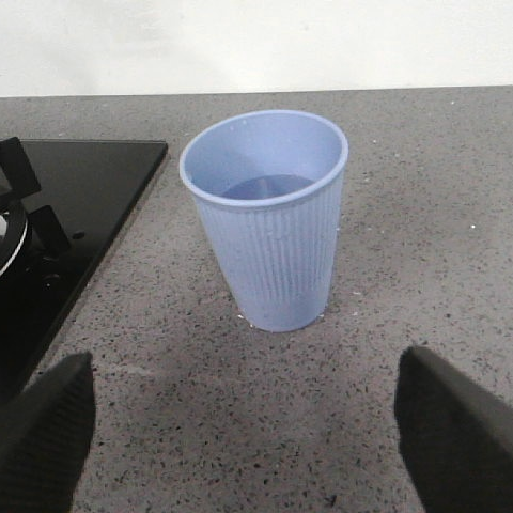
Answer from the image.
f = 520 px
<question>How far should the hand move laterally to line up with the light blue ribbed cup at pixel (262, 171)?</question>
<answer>right 0.8 cm</answer>
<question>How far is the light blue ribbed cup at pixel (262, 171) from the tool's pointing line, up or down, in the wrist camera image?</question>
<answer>up 0.9 cm</answer>
